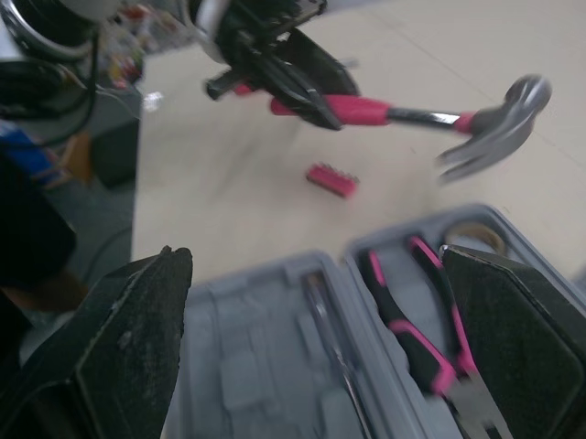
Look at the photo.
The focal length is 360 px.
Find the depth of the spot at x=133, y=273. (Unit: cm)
~7.2 centimetres
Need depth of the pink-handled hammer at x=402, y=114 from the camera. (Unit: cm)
~22.5 centimetres
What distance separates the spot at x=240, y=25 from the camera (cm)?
~20.8 centimetres
